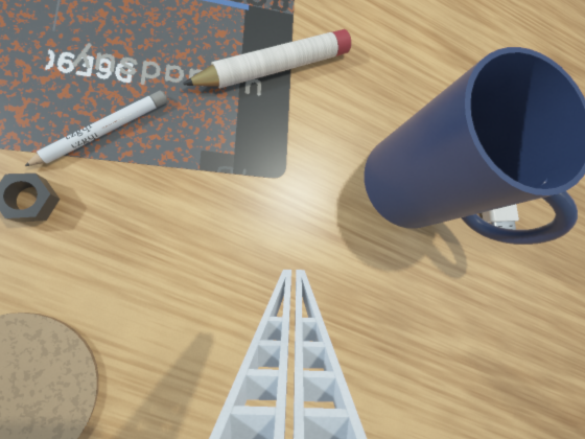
Give me the depth of the marker at pixel [273, 60]. [cm]
Answer:
about 24.2 centimetres
What's the z-distance of the pen at pixel [97, 129] from the camera, in cm?
Answer:
about 21.6 centimetres
Need depth of the coaster at pixel [23, 392] from the camera. [cm]
Answer:
about 18.9 centimetres
